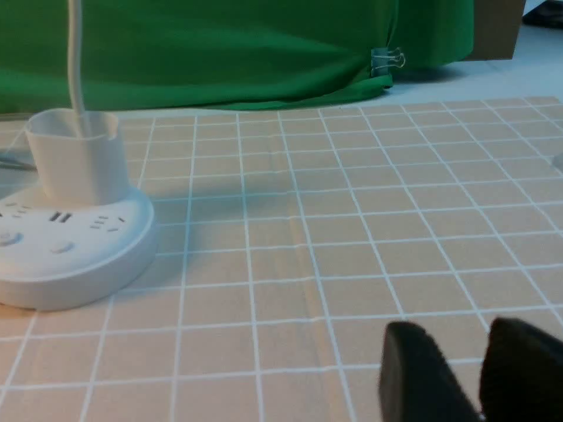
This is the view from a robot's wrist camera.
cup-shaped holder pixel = (75,157)
